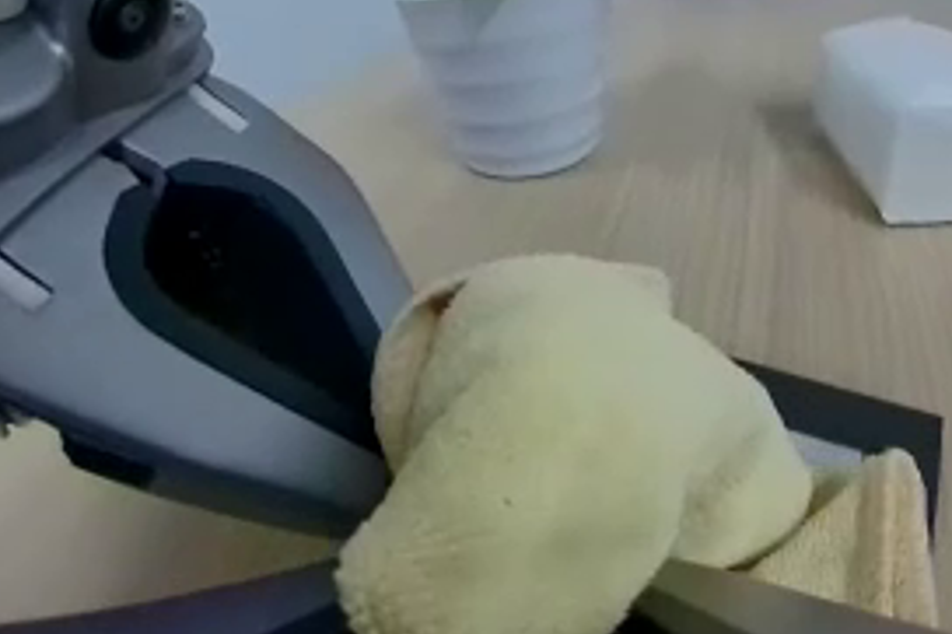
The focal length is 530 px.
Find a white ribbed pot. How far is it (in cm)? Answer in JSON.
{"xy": [519, 85], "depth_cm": 23.1}
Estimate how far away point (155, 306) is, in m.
0.084
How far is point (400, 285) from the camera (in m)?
0.126
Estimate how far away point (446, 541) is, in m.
0.070
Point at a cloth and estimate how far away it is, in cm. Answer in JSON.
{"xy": [544, 495], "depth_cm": 7.2}
